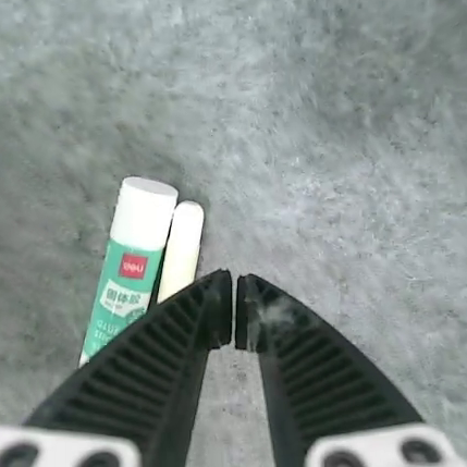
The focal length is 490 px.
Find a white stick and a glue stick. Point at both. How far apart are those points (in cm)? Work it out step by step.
White stick: at (179, 250), depth: about 18.1 cm
Glue stick: at (131, 262), depth: about 17.7 cm
Offset across the image: about 1.7 cm
Depth offset = 18.1 - 17.7 = 0.4 cm
Distance = sqrt(offset across the image^2 + depth offset^2) = sqrt(1.7^2 + 0.4^2) = 1.7 cm
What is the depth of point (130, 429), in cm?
8.0
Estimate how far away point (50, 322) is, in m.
0.202
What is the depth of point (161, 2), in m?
0.174
